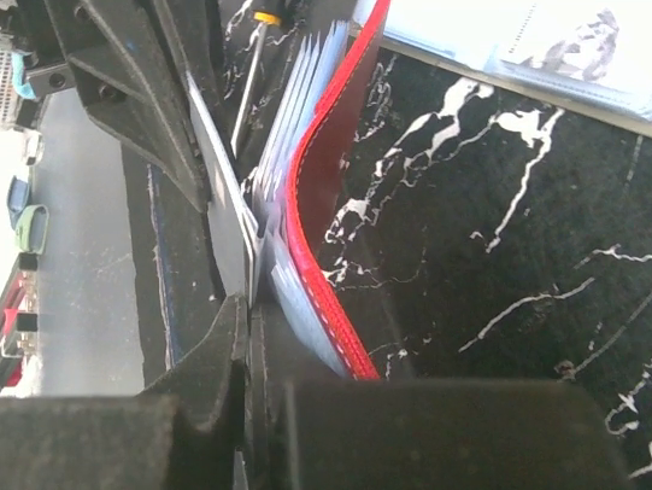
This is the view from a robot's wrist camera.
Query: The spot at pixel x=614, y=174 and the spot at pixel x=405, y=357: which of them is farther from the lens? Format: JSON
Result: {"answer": "spot at pixel x=405, y=357"}
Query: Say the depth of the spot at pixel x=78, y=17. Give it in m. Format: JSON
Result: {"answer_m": 0.164}
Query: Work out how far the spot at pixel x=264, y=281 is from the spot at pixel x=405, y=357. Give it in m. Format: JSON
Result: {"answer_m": 0.121}
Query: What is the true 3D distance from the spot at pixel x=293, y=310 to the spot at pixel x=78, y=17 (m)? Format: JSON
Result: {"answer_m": 0.130}
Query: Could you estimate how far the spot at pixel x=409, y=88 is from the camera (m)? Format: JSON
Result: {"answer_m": 0.243}
